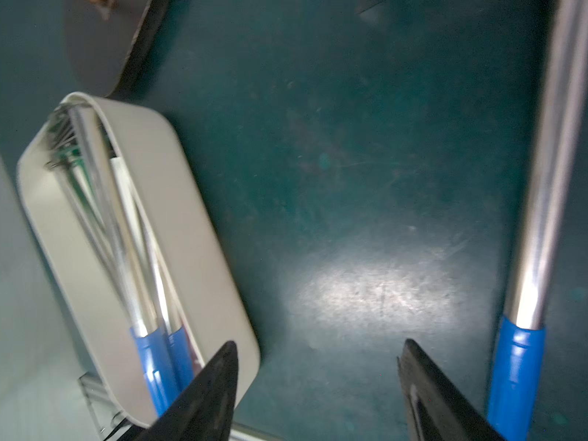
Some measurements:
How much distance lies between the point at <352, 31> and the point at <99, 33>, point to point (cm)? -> The distance is about 32.6 cm.
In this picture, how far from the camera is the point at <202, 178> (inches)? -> Estimated at 12.3 in.
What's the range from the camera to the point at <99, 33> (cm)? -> Looks like 32.5 cm.
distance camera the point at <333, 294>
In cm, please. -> 25.7 cm, roughly.
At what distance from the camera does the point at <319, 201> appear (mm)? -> That's 241 mm.
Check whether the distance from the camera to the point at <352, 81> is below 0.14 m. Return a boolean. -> False
